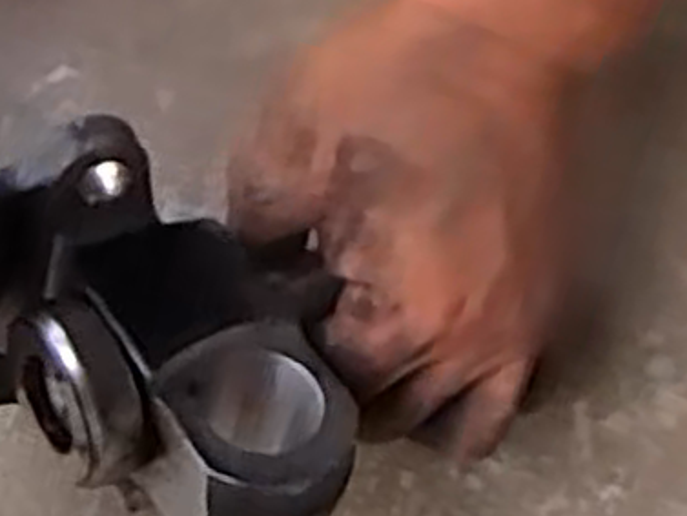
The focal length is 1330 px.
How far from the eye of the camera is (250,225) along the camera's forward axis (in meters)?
0.347

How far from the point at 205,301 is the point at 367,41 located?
0.078m

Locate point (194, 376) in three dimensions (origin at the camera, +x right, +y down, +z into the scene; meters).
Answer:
(-0.036, 0.029, 0.318)

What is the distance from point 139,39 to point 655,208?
0.563ft

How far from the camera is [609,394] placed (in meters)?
0.418

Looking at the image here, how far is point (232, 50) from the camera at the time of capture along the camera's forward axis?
0.435m

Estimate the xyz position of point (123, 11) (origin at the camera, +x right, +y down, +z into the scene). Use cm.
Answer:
(-7.2, -8.0, 43.2)

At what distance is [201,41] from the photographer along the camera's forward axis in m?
0.435

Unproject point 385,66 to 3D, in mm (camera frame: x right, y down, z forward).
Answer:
(10, -47, 337)

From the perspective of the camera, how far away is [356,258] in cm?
33.7

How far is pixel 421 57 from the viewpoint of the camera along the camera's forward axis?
337mm

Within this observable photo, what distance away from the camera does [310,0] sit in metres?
0.445

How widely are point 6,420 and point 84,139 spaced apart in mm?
119

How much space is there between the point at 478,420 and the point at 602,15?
0.109 meters

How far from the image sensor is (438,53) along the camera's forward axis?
0.337 meters

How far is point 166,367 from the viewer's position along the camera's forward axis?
12.39 inches
